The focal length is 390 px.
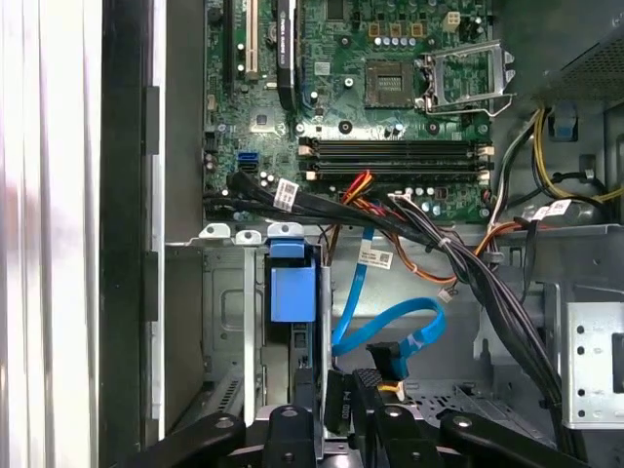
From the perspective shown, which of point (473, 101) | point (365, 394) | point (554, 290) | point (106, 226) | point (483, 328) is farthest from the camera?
point (473, 101)

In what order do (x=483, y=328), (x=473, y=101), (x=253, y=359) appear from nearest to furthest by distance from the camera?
1. (x=253, y=359)
2. (x=483, y=328)
3. (x=473, y=101)

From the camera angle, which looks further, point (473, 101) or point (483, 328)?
point (473, 101)

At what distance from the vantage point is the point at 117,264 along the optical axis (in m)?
0.170

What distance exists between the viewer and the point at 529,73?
0.285 metres

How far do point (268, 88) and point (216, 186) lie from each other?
95 mm

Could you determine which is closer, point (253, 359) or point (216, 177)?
point (253, 359)

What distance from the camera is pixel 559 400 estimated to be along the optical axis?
0.671ft

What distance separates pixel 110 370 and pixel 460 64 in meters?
0.344

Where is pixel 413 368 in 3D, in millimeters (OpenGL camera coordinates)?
(93, -116, -344)

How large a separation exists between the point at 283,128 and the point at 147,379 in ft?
0.747

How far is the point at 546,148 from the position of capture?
1.122 ft

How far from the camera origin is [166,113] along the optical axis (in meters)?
0.181

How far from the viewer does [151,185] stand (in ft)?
0.580

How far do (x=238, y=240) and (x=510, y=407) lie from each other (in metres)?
0.265

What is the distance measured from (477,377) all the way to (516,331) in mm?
145

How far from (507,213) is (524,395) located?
0.489 feet

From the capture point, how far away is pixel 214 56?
0.332 meters

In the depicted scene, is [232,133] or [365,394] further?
[232,133]

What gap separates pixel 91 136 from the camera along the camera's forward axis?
1.141 ft

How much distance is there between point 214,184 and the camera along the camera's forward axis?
327mm

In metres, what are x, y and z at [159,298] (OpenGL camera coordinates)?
(-0.069, -0.028, -0.177)

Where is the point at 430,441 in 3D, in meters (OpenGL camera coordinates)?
(0.030, -0.050, -0.095)
